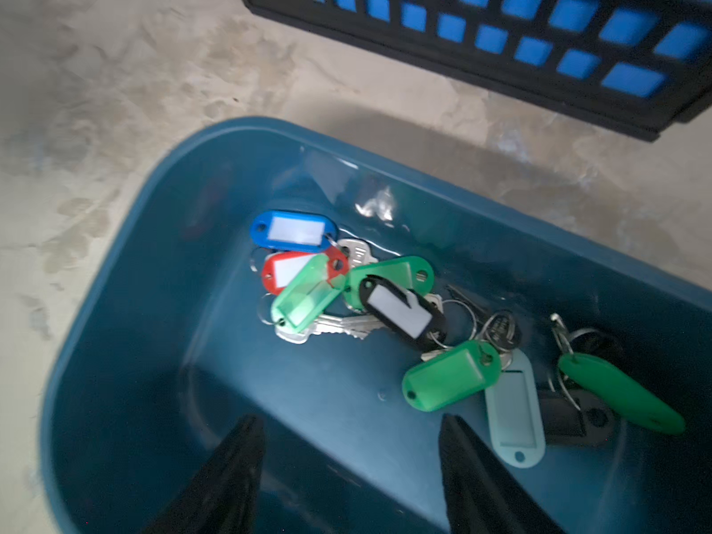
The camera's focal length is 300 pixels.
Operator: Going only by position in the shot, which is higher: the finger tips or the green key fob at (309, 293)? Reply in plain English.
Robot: The green key fob at (309, 293) is higher in the shot.
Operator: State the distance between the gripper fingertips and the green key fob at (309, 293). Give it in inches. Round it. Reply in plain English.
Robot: It's 3in.
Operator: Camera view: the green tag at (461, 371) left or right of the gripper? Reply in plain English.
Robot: The answer is right.
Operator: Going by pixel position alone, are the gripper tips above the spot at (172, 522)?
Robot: Yes.
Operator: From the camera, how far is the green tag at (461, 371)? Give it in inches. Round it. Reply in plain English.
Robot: Somewhere near 6in.
